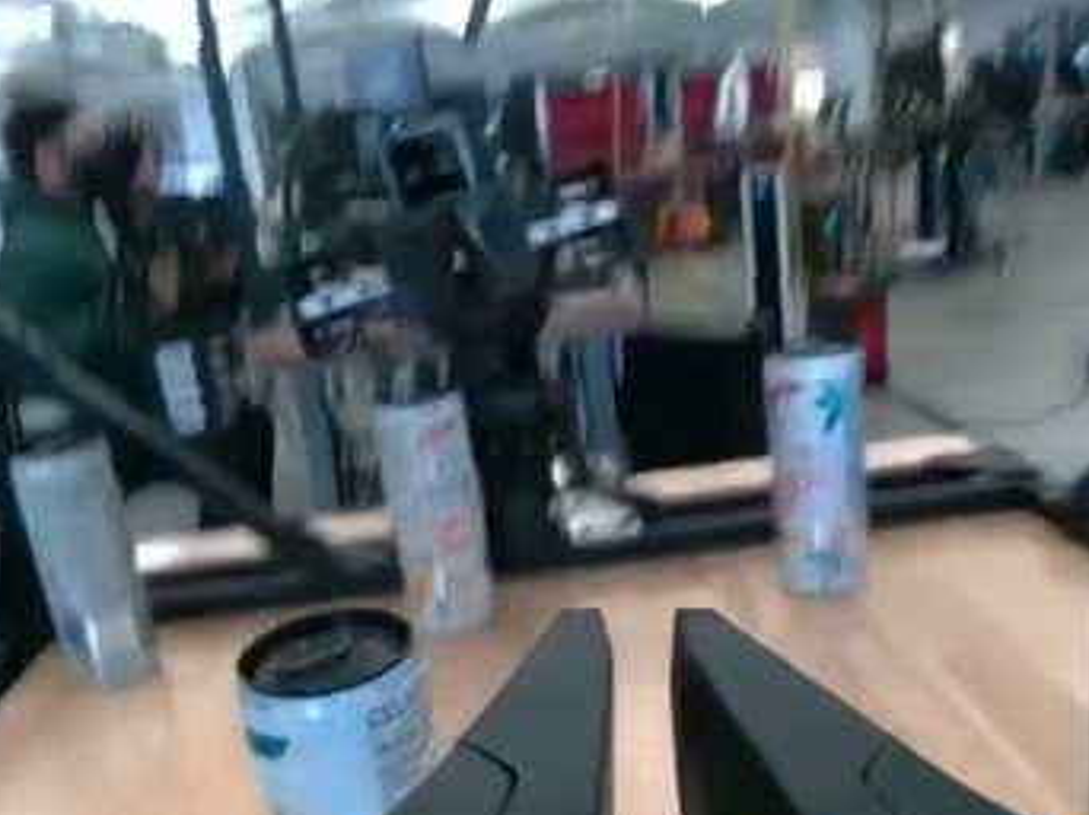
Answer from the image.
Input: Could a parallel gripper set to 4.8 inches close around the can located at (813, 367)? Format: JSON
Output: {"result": true}
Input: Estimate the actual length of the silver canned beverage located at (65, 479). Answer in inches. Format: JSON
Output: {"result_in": 7.6}
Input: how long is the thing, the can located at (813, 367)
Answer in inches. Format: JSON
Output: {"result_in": 6.2}
